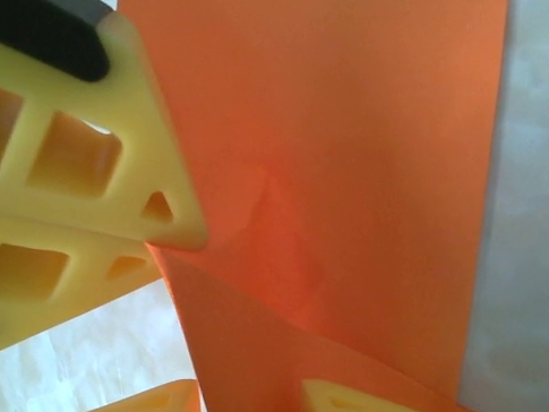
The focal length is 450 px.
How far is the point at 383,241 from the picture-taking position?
99 millimetres

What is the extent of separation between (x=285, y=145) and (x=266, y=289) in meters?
0.037

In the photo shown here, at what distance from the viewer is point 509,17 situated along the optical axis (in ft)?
0.302

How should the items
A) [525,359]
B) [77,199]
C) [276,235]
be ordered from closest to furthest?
[77,199], [525,359], [276,235]

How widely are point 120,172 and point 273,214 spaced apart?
5.8cm

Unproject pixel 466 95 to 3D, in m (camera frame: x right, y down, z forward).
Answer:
(0.039, -0.022, 0.094)

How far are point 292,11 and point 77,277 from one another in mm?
88

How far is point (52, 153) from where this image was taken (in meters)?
0.060

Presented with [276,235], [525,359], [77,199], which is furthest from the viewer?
[276,235]

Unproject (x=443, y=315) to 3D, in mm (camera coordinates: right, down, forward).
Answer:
(35, 23, 92)

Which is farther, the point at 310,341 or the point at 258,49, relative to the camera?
the point at 258,49

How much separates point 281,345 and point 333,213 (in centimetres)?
3.5

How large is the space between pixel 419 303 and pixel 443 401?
20mm

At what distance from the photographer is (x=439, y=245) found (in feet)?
0.307

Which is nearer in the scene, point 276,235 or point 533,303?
point 533,303

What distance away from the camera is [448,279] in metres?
0.092

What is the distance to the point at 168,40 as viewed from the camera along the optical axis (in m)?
0.142

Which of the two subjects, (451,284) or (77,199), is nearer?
(77,199)

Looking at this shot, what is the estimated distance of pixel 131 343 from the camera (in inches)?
6.00

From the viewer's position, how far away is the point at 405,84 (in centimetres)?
10.0

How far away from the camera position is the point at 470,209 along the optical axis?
0.303ft

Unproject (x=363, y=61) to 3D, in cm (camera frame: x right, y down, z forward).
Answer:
(2.1, -3.3, 10.6)

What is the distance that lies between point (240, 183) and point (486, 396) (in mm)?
75
